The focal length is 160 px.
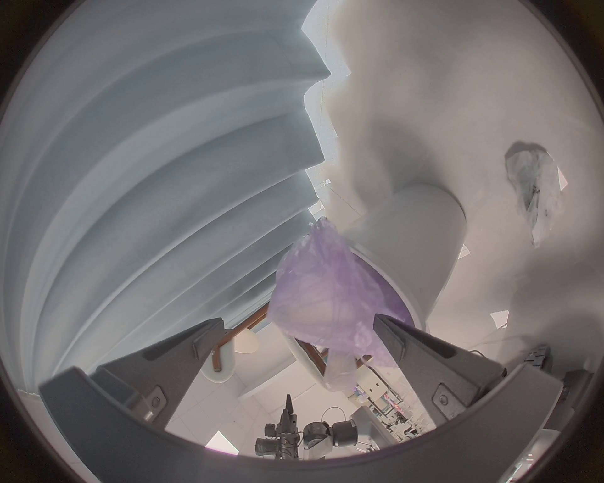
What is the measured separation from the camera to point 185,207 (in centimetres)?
28.2

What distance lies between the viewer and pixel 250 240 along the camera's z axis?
49.4 centimetres

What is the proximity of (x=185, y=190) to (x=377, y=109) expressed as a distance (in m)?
0.400

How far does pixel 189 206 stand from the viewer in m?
0.286

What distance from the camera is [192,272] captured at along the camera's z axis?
1.401ft

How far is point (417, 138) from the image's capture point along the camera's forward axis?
0.693 feet

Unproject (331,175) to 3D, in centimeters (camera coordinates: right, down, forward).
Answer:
(8.9, -19.9, 46.1)

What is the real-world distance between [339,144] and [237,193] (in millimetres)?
271

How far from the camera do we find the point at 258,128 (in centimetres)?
30.5

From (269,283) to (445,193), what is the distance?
0.935 m

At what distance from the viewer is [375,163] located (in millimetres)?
318

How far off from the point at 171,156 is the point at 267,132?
20.7 cm

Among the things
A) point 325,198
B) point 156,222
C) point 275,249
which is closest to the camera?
point 156,222

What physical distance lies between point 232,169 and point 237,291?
63.4cm

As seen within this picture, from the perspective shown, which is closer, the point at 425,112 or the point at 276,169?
the point at 425,112

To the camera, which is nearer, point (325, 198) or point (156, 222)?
point (156, 222)

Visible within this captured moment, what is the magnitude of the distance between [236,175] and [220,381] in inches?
25.04

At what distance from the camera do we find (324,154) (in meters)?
0.425

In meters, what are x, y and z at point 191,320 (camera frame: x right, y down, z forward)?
(-0.555, 0.396, 0.675)

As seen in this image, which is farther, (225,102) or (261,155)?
(261,155)

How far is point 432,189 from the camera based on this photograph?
0.238 metres

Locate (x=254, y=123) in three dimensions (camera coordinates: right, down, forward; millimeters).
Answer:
(-102, -257, 297)

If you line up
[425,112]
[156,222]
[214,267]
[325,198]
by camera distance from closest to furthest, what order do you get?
[425,112] < [156,222] < [214,267] < [325,198]
